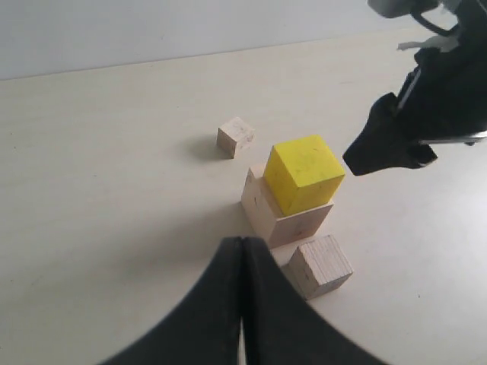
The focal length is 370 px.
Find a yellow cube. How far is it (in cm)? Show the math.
Location: (303, 174)
Edges: (271, 189), (334, 157)
Size in the image = sqrt((334 - 271)^2 + (189 - 157)^2) = 71 px
Real size ≈ 8.1 cm
Depth = focal length * real size / size in the image = 370 * 8.1 / 71 = 42.2 cm
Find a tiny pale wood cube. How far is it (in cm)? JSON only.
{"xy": [320, 268], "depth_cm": 41.7}
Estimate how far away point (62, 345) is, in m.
0.38
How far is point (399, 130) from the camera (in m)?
0.31
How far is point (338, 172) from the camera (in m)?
0.40
